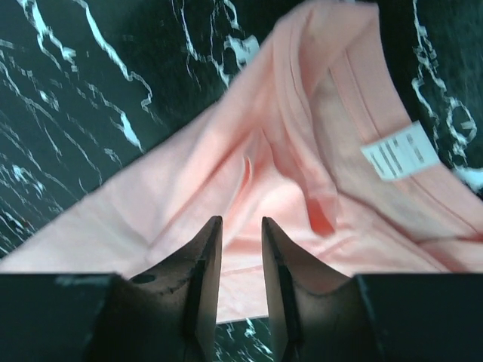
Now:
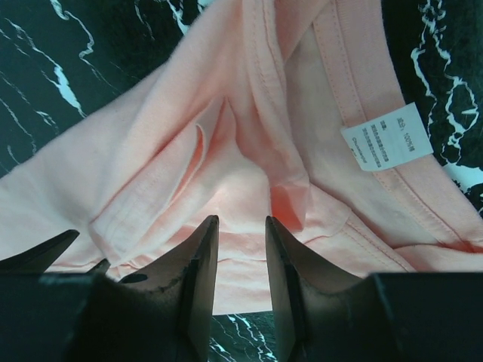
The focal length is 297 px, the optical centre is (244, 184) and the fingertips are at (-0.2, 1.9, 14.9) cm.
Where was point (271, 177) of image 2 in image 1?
[305, 191]
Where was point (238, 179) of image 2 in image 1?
[279, 194]
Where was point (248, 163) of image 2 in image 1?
[286, 181]
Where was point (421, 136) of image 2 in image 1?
[428, 148]
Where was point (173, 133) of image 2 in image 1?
[220, 161]
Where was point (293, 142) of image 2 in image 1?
[320, 160]
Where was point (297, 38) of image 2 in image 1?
[317, 81]
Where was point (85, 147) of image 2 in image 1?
[148, 177]
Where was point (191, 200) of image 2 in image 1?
[240, 216]
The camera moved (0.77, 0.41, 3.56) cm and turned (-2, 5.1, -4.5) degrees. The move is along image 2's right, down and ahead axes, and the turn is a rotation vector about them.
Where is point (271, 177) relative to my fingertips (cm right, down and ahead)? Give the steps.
In image 1: (305, 191)
Lens distortion: small
Without the rotation = (305, 191) rotated by (2, -5.1, 4.5) degrees = (278, 184)
Disparity in x = 278 − 271 = 7 px, too small to triangulate
Depth by eye ≈ 16.5 cm
Right of the camera = (x − centre x) × depth / focal length = (271 − 244) × 16.5 / 297 = 1.5 cm
Down from the camera = (y − centre y) × depth / focal length = (177 − 184) × 16.5 / 297 = -0.4 cm
Offset = (right, down, depth) − fingertips = (1.5, -0.4, 16.5) − (-0.2, 1.9, 14.9) = (1.7, -2.3, 1.6) cm
Is that point where the fingertips would close? no
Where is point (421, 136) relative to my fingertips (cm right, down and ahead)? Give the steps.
In image 1: (428, 148)
Lens distortion: small
Without the rotation = (428, 148) rotated by (2, -5.1, 4.5) degrees = (396, 152)
Disparity in x = 396 − 421 = -25 px
Pixels from centre = 396 − 244 = 152 px
Depth = (focal length × move right − pixels from centre × move ahead) / disparity = (297 × 0.77 − 152 × 3.56) / (-25) = (228.69 − 541.12) / (-25) = -312.43 / (-25) = 12.5 cm
Right of the camera = (x − centre x) × depth / focal length = (421 − 244) × 12.5 / 297 = 7.4 cm
Down from the camera = (y − centre y) × depth / focal length = (136 − 184) × 12.5 / 297 = -2.0 cm
Offset = (right, down, depth) − fingertips = (7.4, -2.0, 12.5) − (-0.2, 1.9, 14.9) = (7.6, -3.9, -2.4) cm
Is that point where the fingertips would close? no
